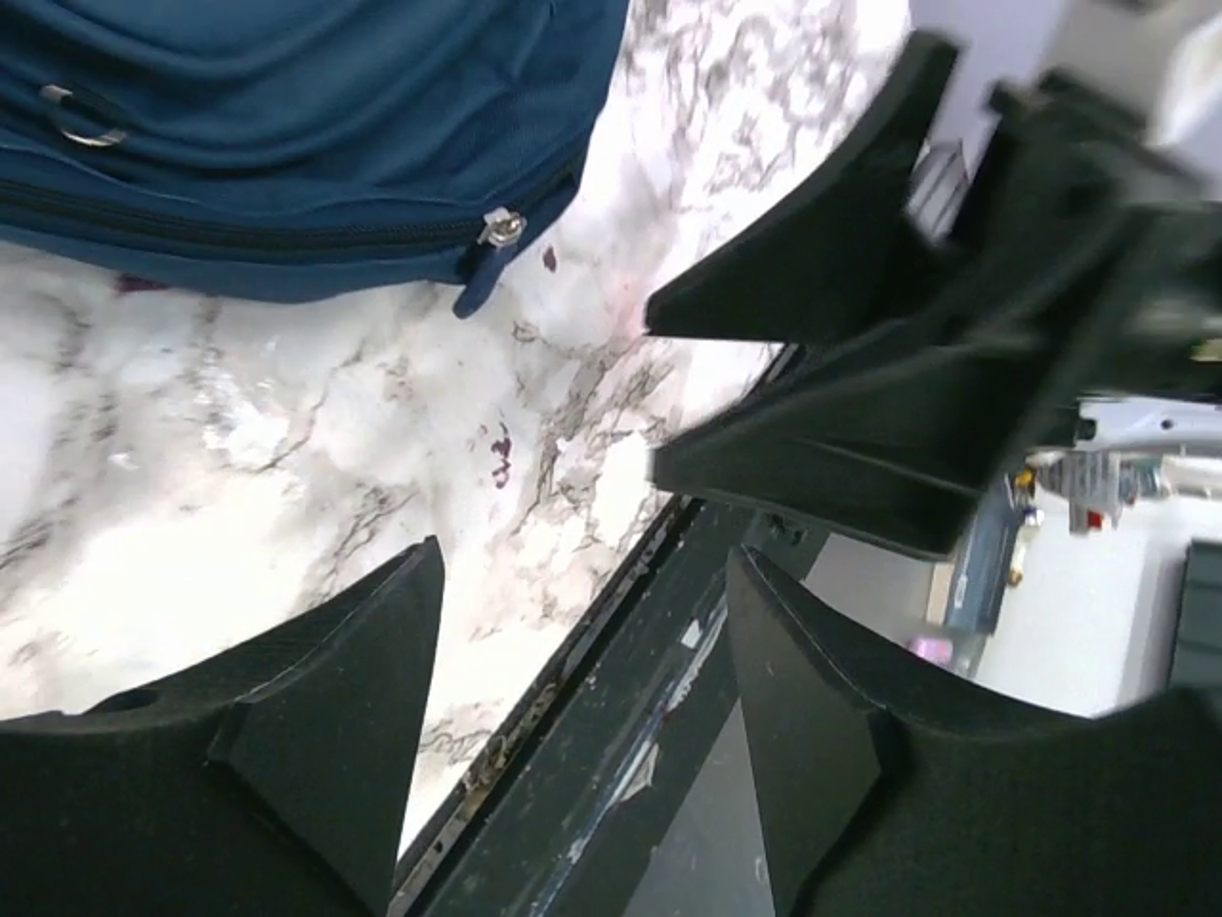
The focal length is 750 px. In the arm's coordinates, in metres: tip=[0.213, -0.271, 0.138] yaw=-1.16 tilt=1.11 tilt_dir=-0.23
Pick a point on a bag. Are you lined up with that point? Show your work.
Bag: pixel (277, 151)
Where the gripper would land if it went straight down: (284, 509)
Gap right in the image ~ -0.021 m
Gap up in the image ~ 0.091 m
Image right, in the arm's axes = (cos(yaw), sin(yaw)) = (cos(-1.16), sin(-1.16)) = (0.399, -0.917)
Image up, in the arm's axes = (-sin(yaw), cos(yaw)) = (0.917, 0.399)
Move = gap right * image right + gap up * image up = -0.021 * (0.399, -0.917) + 0.091 * (0.917, 0.399) = (0.075, 0.056) m
Target = tip + move = (0.213, -0.271) + (0.075, 0.056) = (0.288, -0.215) m
Length of the move = sqrt(0.075**2 + 0.056**2) = 0.094 m
Lined up (within 0.02 m)? 0.094 >= 0.02, so no
